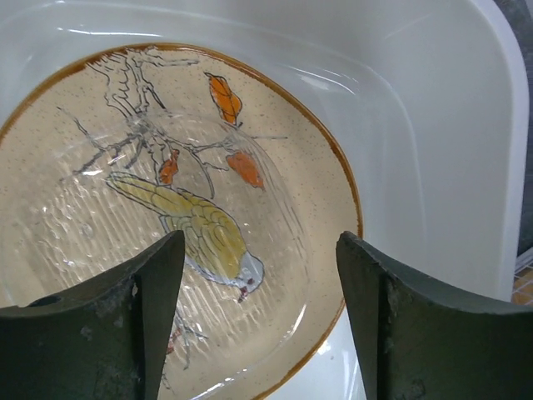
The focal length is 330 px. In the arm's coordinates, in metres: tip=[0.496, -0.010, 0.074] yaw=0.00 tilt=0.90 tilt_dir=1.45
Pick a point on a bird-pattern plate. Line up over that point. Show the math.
Bird-pattern plate: at (143, 142)
Where the gripper would land: (249, 232)
Gap right in the picture ≈ -0.058 m
Gap up in the picture ≈ 0.051 m
Picture right, in the arm's axes = (cos(yaw), sin(yaw)) = (cos(0.00), sin(0.00)) = (1.000, 0.000)
Picture up, in the arm's axes = (-sin(yaw), cos(yaw)) = (0.000, 1.000)
Move = gap right * picture right + gap up * picture up = -0.058 * (1.000, 0.000) + 0.051 * (0.000, 1.000) = (-0.058, 0.051) m
New position = tip + move = (0.496, -0.010) + (-0.058, 0.051) = (0.438, 0.041) m
Distance to move = sqrt((-0.058)^2 + 0.051^2) = 0.077 m
Lined up already (within 0.02 m)? 0.077 >= 0.02, so no
